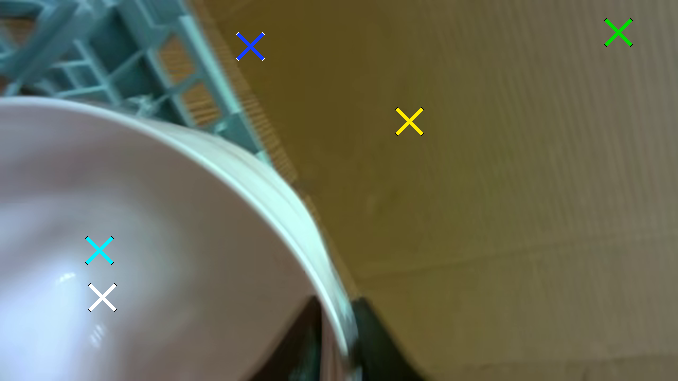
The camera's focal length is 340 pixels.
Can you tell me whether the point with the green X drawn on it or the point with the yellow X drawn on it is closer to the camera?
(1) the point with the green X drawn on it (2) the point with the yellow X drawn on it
(1)
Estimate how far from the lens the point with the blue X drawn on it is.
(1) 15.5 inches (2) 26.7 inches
(1)
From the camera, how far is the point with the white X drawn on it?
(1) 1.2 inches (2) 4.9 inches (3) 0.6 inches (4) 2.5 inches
(2)
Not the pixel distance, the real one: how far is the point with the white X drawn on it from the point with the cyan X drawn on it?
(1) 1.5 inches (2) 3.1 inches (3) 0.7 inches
(3)
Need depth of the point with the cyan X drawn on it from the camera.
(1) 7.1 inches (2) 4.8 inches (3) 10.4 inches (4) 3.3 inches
(2)
